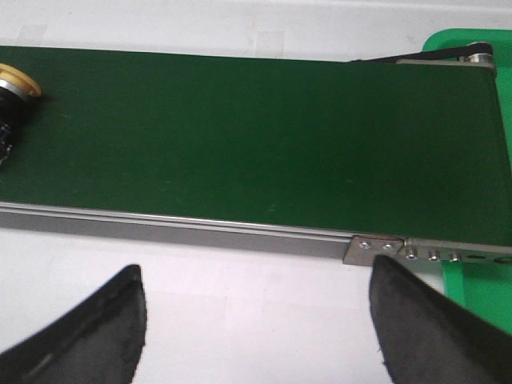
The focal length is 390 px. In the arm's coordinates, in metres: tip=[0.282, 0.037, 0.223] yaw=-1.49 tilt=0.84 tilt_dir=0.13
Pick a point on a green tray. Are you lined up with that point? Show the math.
Green tray: pixel (481, 287)
Where the gripper would land if lowered straight down: (278, 351)
Gap right in the image ~ 0.161 m
Gap up in the image ~ 0.044 m
Image right, in the arm's axes = (cos(yaw), sin(yaw)) = (cos(-1.49), sin(-1.49)) = (0.081, -0.997)
Image up, in the arm's axes = (-sin(yaw), cos(yaw)) = (0.997, 0.081)
Move = gap right * image right + gap up * image up = 0.161 * (0.081, -0.997) + 0.044 * (0.997, 0.081) = (0.057, -0.157) m
New position = tip + move = (0.282, 0.037) + (0.057, -0.157) = (0.339, -0.120) m
Length of the move = sqrt(0.057**2 + (-0.157)**2) = 0.167 m
Lined up (within 0.02 m)? 0.167 >= 0.02, so no
